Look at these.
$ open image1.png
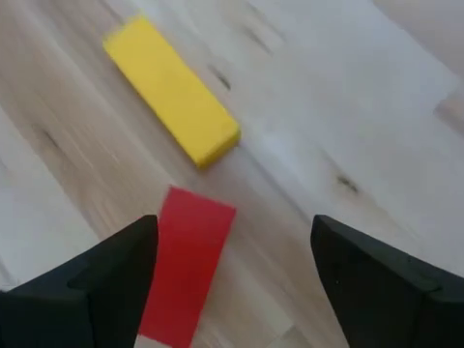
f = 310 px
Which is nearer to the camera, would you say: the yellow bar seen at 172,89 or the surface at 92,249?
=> surface at 92,249
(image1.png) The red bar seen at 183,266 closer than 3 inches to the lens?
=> No.
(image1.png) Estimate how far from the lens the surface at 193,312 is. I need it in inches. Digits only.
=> 4.6
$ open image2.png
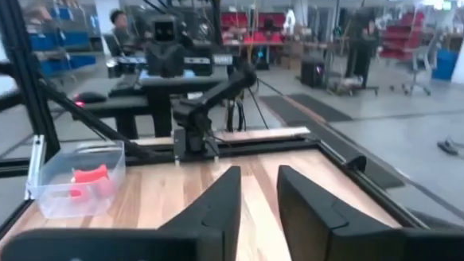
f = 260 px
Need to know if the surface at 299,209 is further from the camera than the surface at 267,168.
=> No.
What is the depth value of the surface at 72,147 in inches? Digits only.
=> 26.7
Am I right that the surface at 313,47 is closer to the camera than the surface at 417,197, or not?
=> No.
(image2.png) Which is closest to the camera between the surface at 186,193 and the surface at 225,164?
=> surface at 186,193
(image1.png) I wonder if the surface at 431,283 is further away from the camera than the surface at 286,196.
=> No.
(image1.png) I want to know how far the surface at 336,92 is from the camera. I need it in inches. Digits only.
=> 5.9
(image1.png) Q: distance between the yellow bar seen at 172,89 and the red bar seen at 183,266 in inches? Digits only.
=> 2.9
